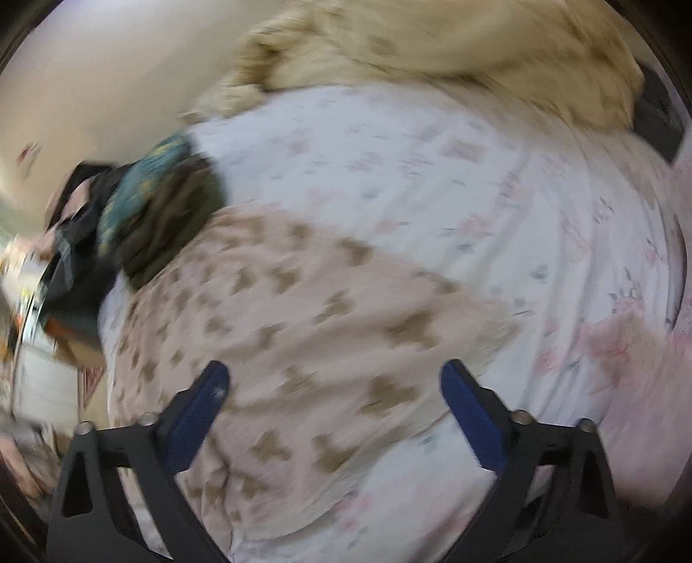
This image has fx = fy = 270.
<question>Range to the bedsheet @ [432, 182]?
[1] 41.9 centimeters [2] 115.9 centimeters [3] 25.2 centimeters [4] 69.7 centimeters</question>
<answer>3</answer>
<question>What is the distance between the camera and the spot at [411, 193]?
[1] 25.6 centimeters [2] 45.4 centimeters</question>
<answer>1</answer>
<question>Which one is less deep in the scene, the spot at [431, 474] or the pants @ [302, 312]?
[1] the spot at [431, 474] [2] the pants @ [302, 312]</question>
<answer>1</answer>
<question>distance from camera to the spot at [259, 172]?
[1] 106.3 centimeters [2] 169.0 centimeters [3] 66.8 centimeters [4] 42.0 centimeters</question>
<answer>4</answer>
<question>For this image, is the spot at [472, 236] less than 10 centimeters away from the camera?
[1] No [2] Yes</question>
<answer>1</answer>
